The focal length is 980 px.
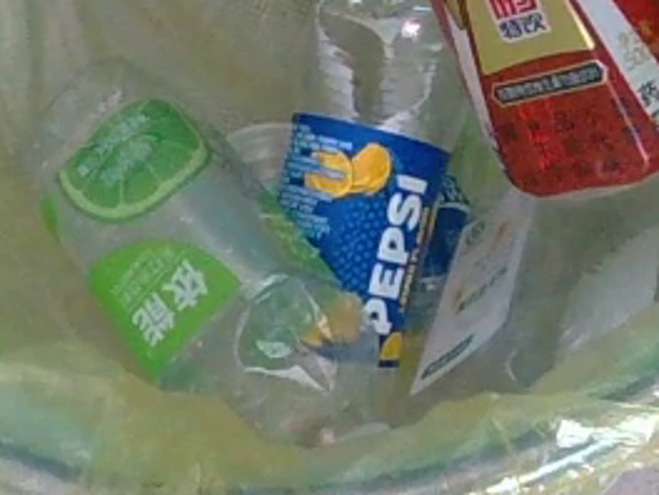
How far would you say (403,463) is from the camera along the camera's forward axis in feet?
0.506

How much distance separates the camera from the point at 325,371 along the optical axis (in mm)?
293

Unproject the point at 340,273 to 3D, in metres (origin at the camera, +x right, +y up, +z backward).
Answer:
(0.004, -0.009, -0.321)

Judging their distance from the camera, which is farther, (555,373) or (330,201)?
(330,201)

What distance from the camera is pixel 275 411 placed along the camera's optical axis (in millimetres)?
278

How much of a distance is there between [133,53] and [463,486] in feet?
0.799

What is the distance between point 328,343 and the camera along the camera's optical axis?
28.8cm

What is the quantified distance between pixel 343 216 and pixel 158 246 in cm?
6.6

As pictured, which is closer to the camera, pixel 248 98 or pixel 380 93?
pixel 380 93

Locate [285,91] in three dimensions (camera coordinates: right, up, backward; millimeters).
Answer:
(-18, 67, -426)

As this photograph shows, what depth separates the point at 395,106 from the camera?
1.062 feet

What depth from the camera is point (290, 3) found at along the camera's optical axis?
390mm

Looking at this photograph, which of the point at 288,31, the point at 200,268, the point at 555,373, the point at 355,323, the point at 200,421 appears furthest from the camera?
the point at 288,31

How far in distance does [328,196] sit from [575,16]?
0.326 ft

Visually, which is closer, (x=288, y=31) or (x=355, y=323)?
(x=355, y=323)

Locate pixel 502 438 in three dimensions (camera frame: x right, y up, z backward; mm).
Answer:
(27, -30, -152)

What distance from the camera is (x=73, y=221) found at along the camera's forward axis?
0.298 metres

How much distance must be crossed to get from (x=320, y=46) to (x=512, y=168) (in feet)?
0.256

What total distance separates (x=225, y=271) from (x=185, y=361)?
27mm

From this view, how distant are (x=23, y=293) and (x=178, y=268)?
1.94 inches

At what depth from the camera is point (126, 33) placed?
347mm

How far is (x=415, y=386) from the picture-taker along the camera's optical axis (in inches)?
13.38

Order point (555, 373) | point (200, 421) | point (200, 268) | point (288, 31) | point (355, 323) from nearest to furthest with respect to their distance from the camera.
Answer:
point (555, 373)
point (200, 421)
point (200, 268)
point (355, 323)
point (288, 31)
